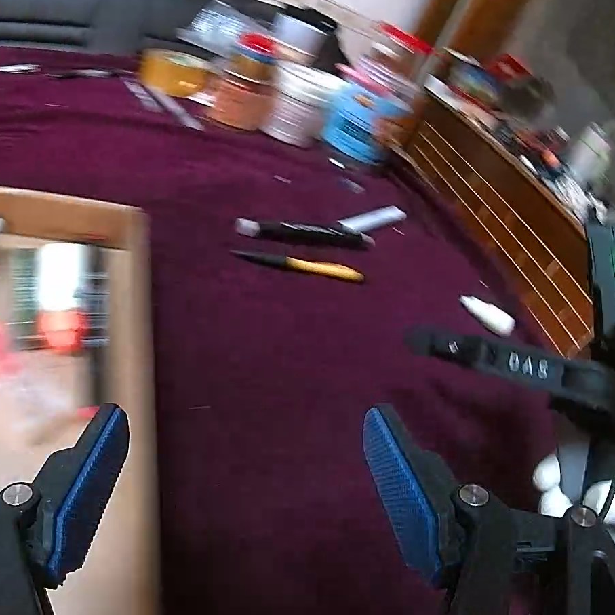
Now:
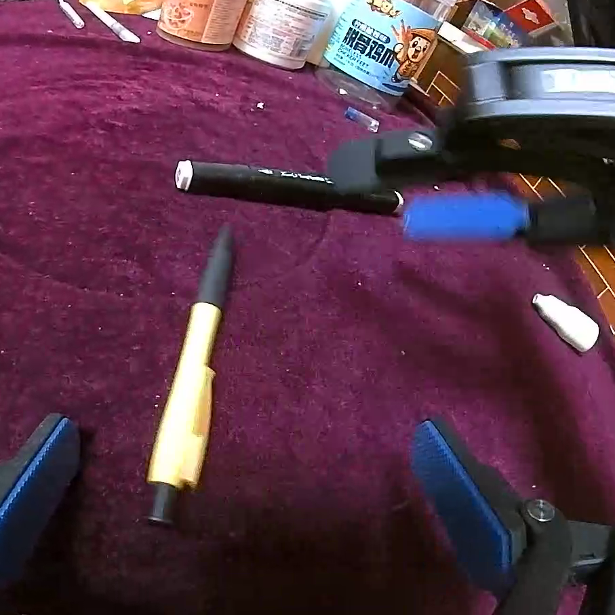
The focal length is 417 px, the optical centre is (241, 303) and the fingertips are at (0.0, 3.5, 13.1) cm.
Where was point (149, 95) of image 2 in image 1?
[213, 173]
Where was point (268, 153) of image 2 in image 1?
[292, 213]
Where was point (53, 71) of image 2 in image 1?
[151, 150]
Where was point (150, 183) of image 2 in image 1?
[224, 233]
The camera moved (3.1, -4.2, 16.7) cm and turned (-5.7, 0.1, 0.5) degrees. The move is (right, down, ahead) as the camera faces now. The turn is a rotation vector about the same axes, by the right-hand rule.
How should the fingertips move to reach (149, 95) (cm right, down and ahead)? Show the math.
In image 1: (213, 173)
Lens distortion: too large to triangulate
Estimated depth ≈ 25.3 cm
Right of the camera ≈ -6.3 cm
Down from the camera ≈ -14.2 cm
Offset = (right, down, depth) − fingertips = (-6.3, -14.2, 25.3) − (0.0, 3.5, 13.1) = (-6.3, -17.7, 12.2) cm
Between the fingers? no
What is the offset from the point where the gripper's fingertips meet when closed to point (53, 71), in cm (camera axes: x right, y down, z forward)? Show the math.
In image 1: (151, 150)
Lens distortion: too large to triangulate
Estimated depth ≈ 24.1 cm
Right of the camera ≈ -13.3 cm
Down from the camera ≈ -16.5 cm
Offset = (right, down, depth) − fingertips = (-13.3, -16.5, 24.1) − (0.0, 3.5, 13.1) = (-13.3, -20.0, 11.0) cm
Between the fingers? no
